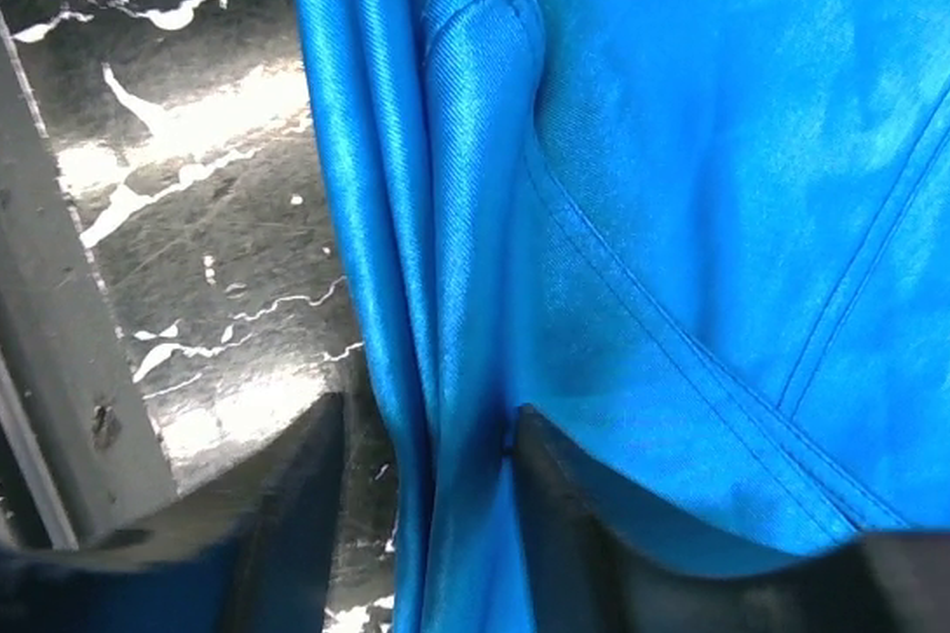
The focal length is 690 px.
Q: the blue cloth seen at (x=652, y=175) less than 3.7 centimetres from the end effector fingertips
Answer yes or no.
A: No.
